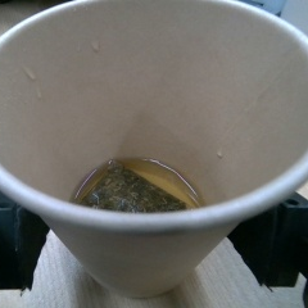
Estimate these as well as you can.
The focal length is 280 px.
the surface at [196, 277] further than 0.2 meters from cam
No
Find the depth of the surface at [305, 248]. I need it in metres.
0.075
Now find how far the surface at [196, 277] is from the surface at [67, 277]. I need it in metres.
0.053
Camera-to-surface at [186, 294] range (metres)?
0.113
